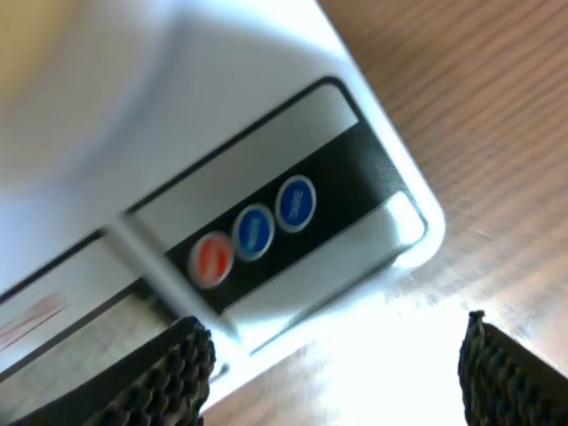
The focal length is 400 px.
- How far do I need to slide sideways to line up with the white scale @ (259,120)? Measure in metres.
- In the left-right direction, the white scale @ (259,120) is displaced from the claw by 0.021 metres left.
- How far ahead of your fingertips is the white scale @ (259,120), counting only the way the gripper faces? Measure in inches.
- Depth-wise, along the approach, the white scale @ (259,120) lies in front of the fingers by 1.3 inches.
